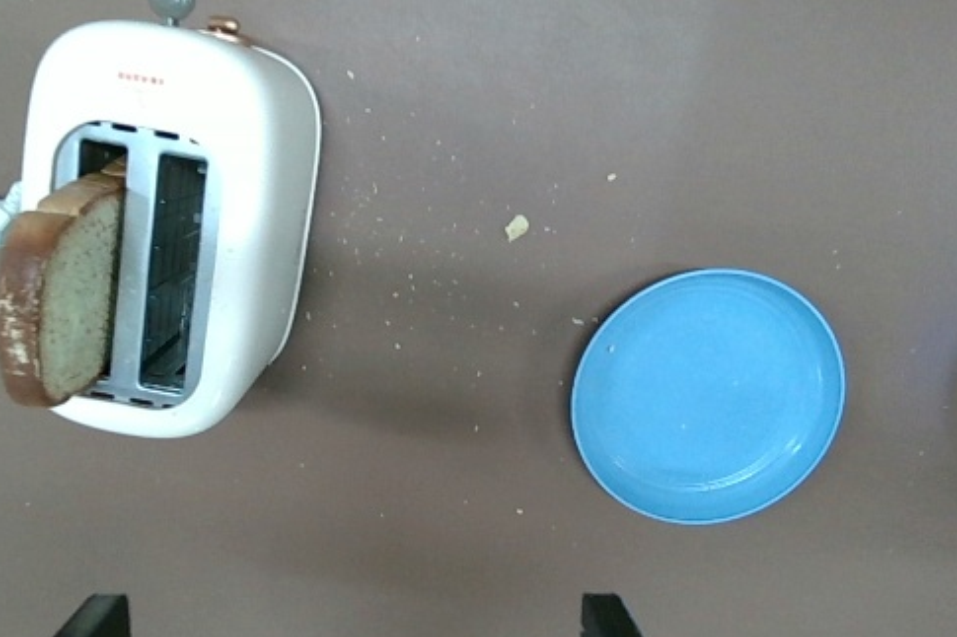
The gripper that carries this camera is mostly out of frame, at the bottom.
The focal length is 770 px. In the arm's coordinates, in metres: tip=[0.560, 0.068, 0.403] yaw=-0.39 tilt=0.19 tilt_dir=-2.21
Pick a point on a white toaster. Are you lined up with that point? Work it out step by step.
White toaster: pixel (210, 117)
Spot straight below the gripper: (418, 254)
Offset right in the image ≈ -0.096 m
Offset up in the image ≈ 0.101 m
Image right, in the arm's axes = (cos(yaw), sin(yaw)) = (cos(-0.39), sin(-0.39)) = (0.925, -0.380)
Image up, in the arm's axes = (-sin(yaw), cos(yaw)) = (0.380, 0.925)
Move = offset right × image right + offset up × image up = -0.096 × (0.925, -0.380) + 0.101 × (0.380, 0.925) = (-0.050, 0.130) m
Target = tip + move = (0.560, 0.068) + (-0.050, 0.130) = (0.510, 0.198) m
Length of the move = √((-0.050)² + 0.130²) = 0.139 m
Lined up (within 0.02 m)? 0.139 ≥ 0.02, so no
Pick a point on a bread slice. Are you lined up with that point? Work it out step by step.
Bread slice: pixel (60, 253)
Spot straight below the gripper: (418, 254)
Offset right in the image ≈ -0.153 m
Offset up in the image ≈ 0.045 m
Image right, in the arm's axes = (cos(yaw), sin(yaw)) = (cos(-0.39), sin(-0.39)) = (0.925, -0.380)
Image up, in the arm's axes = (-sin(yaw), cos(yaw)) = (0.380, 0.925)
Move = offset right × image right + offset up × image up = -0.153 × (0.925, -0.380) + 0.045 × (0.380, 0.925) = (-0.124, 0.100) m
Target = tip + move = (0.560, 0.068) + (-0.124, 0.100) = (0.436, 0.168) m
Length of the move = √((-0.124)² + 0.100²) = 0.159 m
Lined up (within 0.02 m)? 0.159 ≥ 0.02, so no
